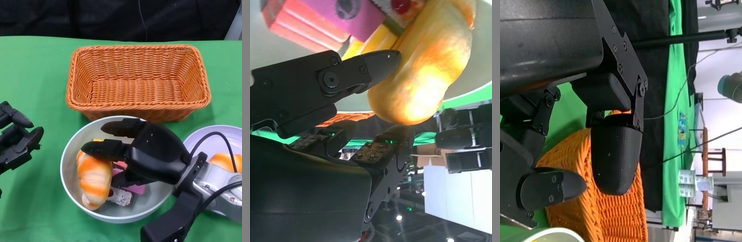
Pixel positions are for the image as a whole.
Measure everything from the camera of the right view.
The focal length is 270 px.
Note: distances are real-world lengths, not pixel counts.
[request] What's the spatial distance between the spot at pixel (648,184) and the spot at pixel (735,56)?
[reply] 1112 millimeters
[request] How far from the spot at pixel (569,104) is the spot at pixel (534,80)?
[reply] 328 millimeters
[request] The spot at pixel (534,80) is how far from the camera?
[reply] 77 millimeters
[request] Give me the range from the camera to the spot at pixel (636,240).
[reply] 468 millimeters
